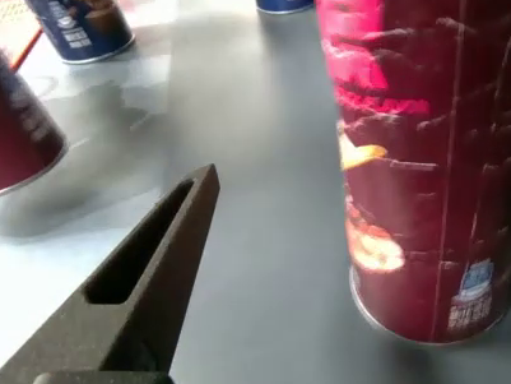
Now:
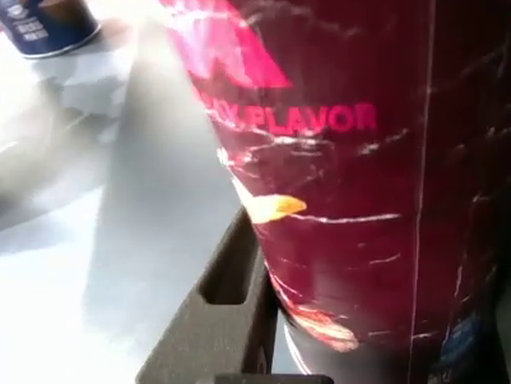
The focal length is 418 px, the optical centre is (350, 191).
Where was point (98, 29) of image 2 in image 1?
[133, 39]
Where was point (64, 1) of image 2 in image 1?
[106, 14]
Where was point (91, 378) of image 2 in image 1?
hidden
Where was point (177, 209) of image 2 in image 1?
[236, 196]
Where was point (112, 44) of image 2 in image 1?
[147, 52]
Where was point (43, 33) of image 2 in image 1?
[87, 42]
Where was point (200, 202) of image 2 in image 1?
[255, 190]
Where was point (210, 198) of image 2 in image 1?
[263, 187]
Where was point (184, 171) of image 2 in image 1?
[236, 164]
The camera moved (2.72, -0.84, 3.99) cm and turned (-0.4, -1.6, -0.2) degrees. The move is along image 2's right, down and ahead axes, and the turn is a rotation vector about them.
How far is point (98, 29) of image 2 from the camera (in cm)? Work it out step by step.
In image 1: (133, 39)
Lens distortion: small
Without the rotation = (133, 39) rotated by (0.4, 1.6, 0.2) degrees = (148, 37)
Parallax in x = 148 − 98 = 50 px
Pixels from centre = 148 − 350 = -202 px
Depth = (focal length × move right − pixels from centre × move ahead) ÷ parallax = (418 × 2.72 − (-202) × 3.99) ÷ 50 = (1136.96 − (-805.98)) ÷ 50 = 1942.94 ÷ 50 = 38.9 cm
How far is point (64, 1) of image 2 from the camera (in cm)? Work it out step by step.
In image 1: (106, 14)
Lens distortion: small
Without the rotation = (106, 14) rotated by (0.4, 1.6, 0.2) degrees = (121, 13)
Parallax in x = 121 − 64 = 57 px
Pixels from centre = 121 − 350 = -229 px
Depth = (focal length × move right − pixels from centre × move ahead) ÷ parallax = (418 × 2.72 − (-229) × 3.99) ÷ 57 = (1136.96 − (-913.71)) ÷ 57 = 2050.67 ÷ 57 = 36.0 cm
